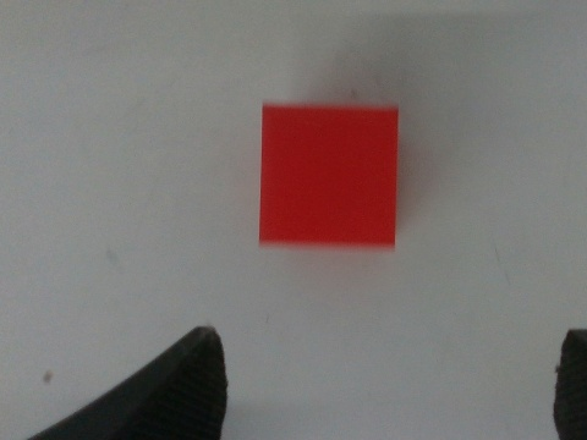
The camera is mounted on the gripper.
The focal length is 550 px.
**to reach the red cube at (328, 144) do the jaws go right? Reply YES or NO.**
NO

**how far till the fingertips are even with the red cube at (328, 144)
No need to be exact.**
4 inches from the fingertips.

**To aim the TCP right at the red cube at (328, 144), is that up or down in the image?**
It's up.

